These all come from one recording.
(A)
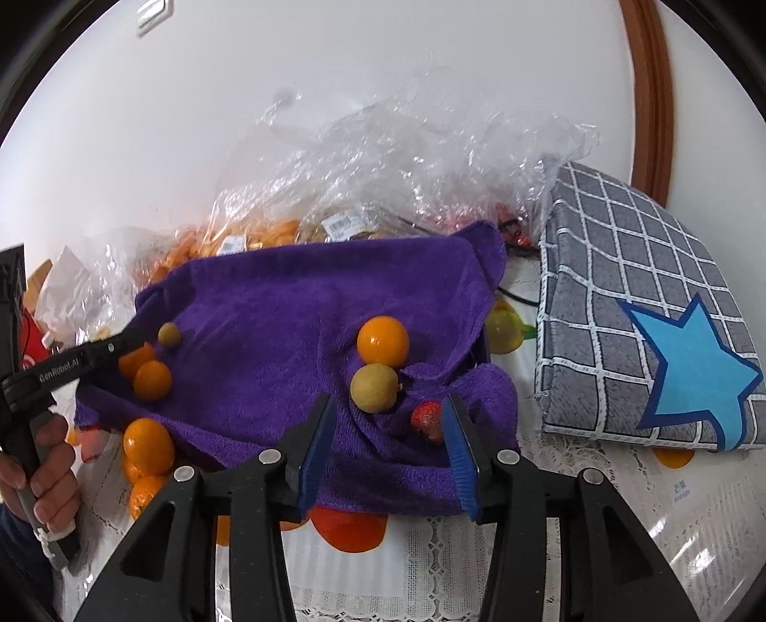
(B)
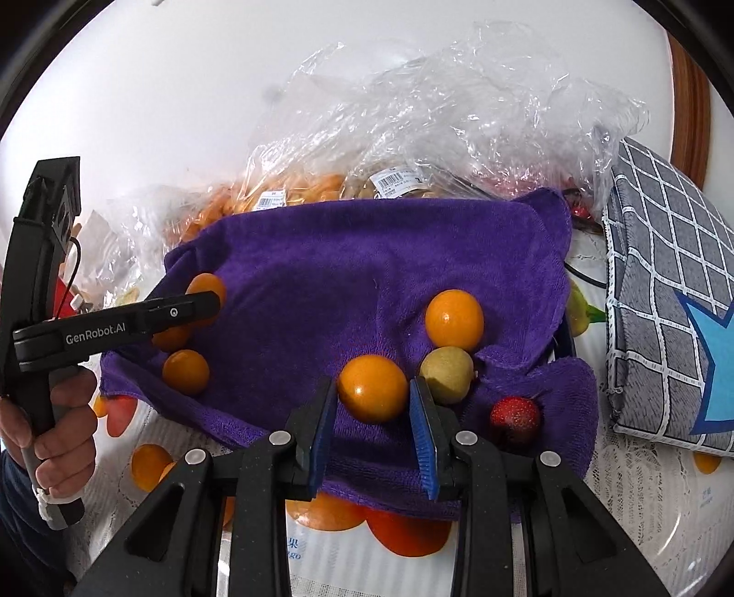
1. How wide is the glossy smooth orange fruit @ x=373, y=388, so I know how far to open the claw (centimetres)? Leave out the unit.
2.8
